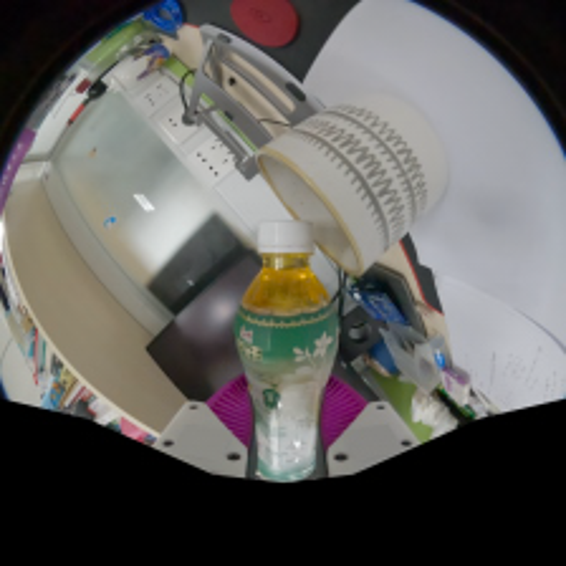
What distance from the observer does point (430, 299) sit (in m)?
0.240

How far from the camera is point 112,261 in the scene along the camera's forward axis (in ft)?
1.251

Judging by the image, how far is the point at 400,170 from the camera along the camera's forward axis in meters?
0.074

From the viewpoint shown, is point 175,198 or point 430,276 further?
point 175,198

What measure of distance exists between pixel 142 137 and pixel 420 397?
31.86 inches

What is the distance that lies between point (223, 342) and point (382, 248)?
359 mm

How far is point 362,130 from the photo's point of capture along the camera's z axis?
72 mm

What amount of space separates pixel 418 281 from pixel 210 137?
415 millimetres

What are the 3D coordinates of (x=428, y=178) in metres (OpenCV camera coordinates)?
(0.069, -0.050, 0.080)

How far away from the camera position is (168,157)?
34.9cm

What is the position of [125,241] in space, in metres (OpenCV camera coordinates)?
(-0.345, -0.089, 0.384)

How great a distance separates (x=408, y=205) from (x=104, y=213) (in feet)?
1.772

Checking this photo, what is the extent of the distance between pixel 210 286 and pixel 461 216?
0.377 meters

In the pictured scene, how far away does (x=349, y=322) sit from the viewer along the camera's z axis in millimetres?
459

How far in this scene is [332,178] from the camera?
72 mm

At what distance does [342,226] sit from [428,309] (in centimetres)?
28.1

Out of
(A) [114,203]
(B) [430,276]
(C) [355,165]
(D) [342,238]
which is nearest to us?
(C) [355,165]

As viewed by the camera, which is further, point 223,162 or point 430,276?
point 223,162

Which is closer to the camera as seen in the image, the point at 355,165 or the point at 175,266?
the point at 355,165

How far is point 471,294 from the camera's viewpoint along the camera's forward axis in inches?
5.65

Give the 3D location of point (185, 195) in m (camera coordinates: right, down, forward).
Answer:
(-0.196, -0.173, 0.387)

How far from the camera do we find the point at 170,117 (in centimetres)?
28.8

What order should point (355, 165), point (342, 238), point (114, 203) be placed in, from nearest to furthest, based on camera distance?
point (355, 165) → point (342, 238) → point (114, 203)
